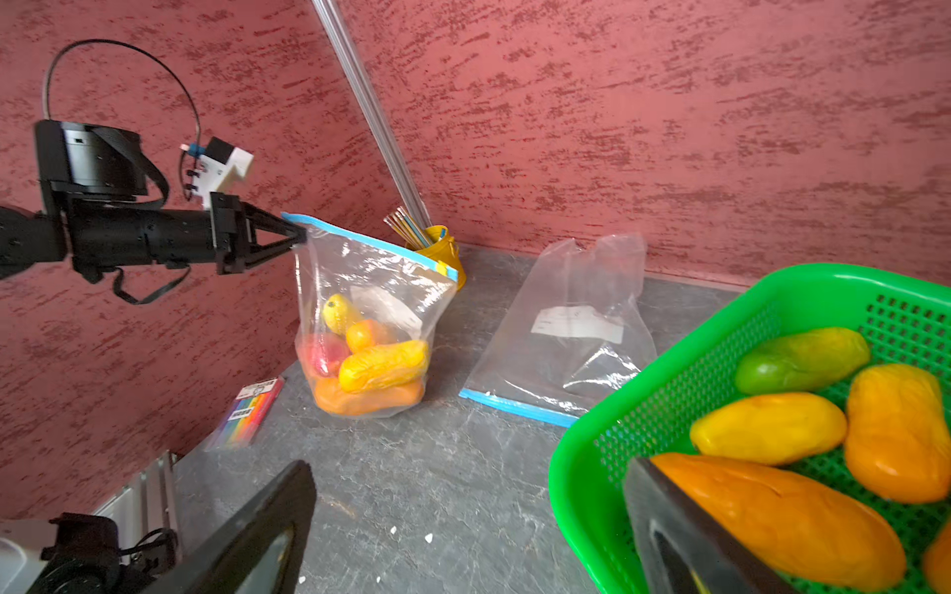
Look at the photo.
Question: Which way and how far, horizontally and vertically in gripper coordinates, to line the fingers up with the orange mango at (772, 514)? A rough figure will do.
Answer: right: 21 cm, down: 15 cm

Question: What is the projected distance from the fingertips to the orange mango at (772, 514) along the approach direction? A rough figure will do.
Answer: approx. 8 cm

